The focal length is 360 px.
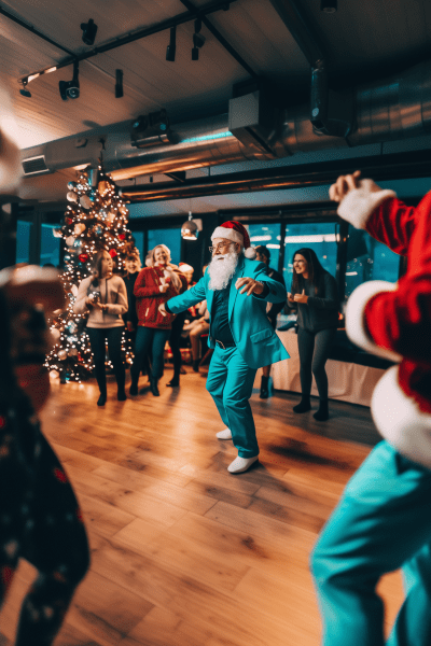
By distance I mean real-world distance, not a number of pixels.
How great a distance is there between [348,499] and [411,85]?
2.93m

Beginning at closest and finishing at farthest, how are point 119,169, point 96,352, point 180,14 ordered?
point 180,14 → point 96,352 → point 119,169

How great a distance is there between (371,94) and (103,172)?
2.92 m

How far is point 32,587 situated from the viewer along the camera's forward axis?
776 millimetres

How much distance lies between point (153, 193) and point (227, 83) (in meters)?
2.41

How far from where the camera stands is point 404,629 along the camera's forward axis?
2.72 feet

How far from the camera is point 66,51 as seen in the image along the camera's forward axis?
3.13 m

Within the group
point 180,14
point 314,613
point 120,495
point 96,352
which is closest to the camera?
point 314,613

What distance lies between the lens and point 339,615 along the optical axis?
0.76 meters

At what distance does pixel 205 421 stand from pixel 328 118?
2.62 metres

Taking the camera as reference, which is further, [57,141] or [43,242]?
[43,242]

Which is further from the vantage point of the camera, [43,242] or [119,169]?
[43,242]

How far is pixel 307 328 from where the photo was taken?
3.40m

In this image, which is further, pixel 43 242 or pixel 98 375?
pixel 43 242

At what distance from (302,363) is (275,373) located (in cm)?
79

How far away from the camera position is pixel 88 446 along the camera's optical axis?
2.58 m

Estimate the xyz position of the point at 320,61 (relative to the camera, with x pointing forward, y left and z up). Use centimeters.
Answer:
(267, -78, 193)

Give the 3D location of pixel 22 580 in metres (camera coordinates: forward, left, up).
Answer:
(1.43, 0.76, -1.02)

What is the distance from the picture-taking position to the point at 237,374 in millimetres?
2221

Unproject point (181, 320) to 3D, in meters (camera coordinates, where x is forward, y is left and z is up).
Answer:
(4.39, 0.41, 0.03)

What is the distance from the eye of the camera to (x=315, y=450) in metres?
2.69

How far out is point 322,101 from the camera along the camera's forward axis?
266 cm

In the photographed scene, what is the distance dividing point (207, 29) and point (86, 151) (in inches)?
84.7
